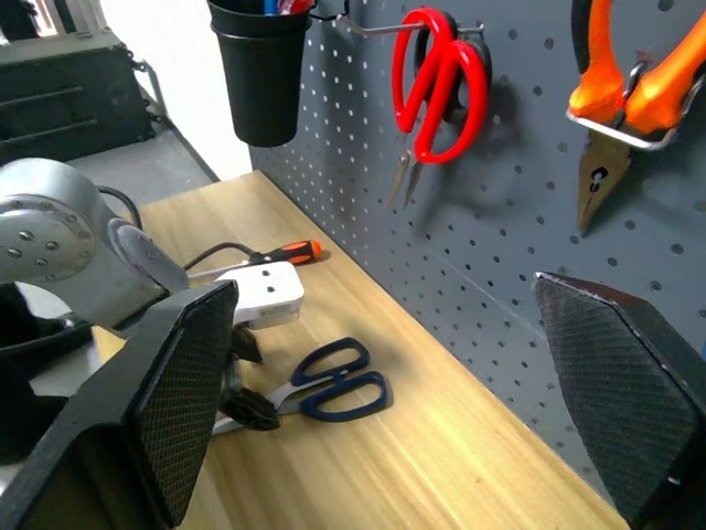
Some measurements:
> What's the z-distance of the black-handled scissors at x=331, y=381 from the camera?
Roughly 40.2 cm.
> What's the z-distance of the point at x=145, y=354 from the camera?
Roughly 6.8 cm.
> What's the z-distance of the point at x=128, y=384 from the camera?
Roughly 6.2 cm.
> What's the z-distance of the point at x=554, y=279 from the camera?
Roughly 9.5 cm.
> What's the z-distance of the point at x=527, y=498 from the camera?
Roughly 31.6 cm.
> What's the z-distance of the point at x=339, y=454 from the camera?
Roughly 34.9 cm.
